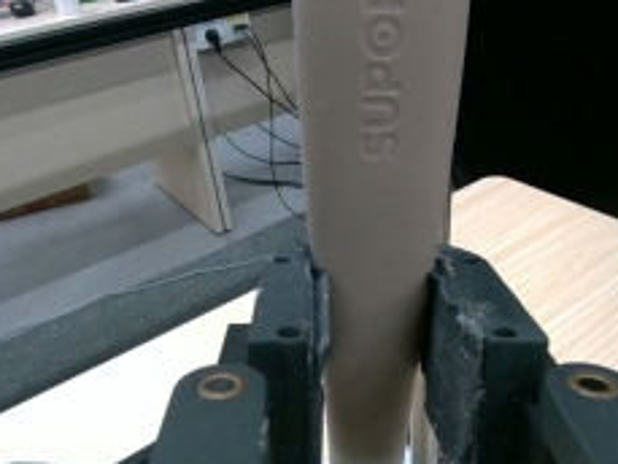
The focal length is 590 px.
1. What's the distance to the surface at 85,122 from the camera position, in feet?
5.5 feet
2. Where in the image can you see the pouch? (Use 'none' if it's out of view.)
none
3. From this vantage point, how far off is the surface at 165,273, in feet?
6.3 feet
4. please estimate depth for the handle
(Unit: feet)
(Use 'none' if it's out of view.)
0.3 feet
